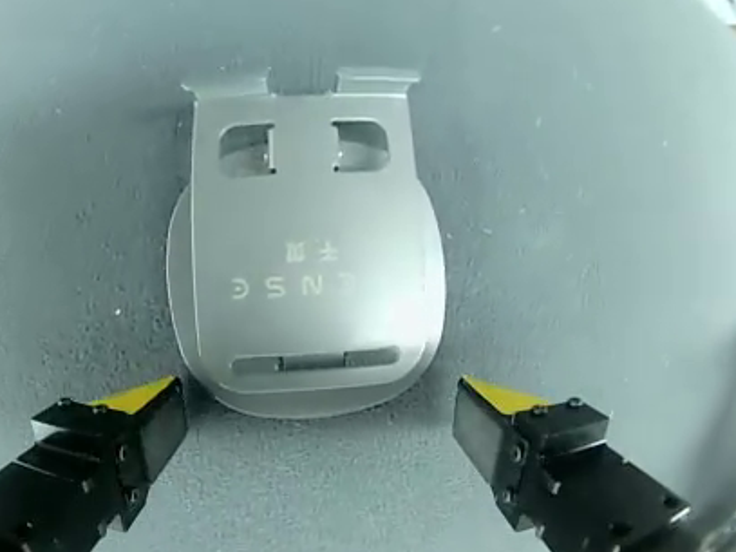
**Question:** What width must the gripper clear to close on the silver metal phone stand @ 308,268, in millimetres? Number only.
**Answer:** 85

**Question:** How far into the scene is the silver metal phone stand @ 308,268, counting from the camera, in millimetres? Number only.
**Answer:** 95

